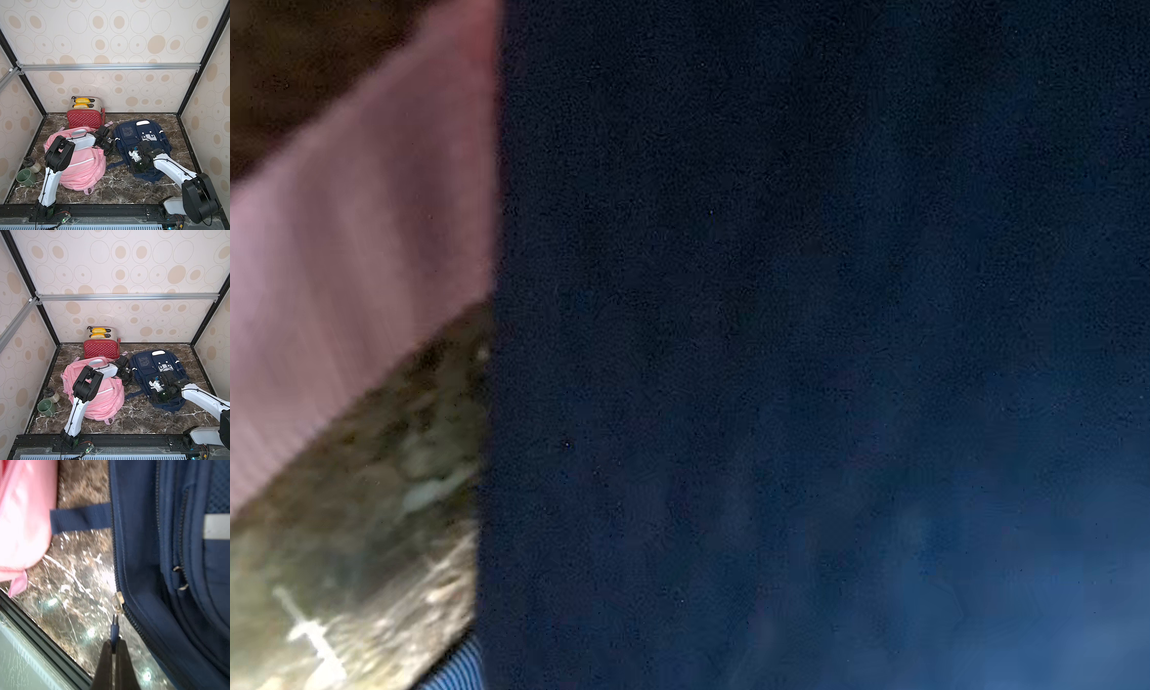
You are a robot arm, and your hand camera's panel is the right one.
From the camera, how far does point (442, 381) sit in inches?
2.75

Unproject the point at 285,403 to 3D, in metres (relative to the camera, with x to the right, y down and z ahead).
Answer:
(-0.032, 0.004, 0.048)

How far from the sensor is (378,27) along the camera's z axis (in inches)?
1.57

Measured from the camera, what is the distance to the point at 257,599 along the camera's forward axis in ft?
0.20

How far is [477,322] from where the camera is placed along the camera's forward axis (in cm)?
7.0

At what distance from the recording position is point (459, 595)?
0.374 ft

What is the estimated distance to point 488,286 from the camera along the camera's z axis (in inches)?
2.51

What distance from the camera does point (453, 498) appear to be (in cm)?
8.9

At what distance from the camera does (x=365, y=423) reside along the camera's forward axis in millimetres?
63

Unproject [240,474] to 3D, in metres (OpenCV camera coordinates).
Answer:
(-0.036, 0.010, 0.048)

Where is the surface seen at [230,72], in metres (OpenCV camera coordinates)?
(-0.025, -0.014, 0.033)

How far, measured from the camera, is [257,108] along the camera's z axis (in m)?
0.04
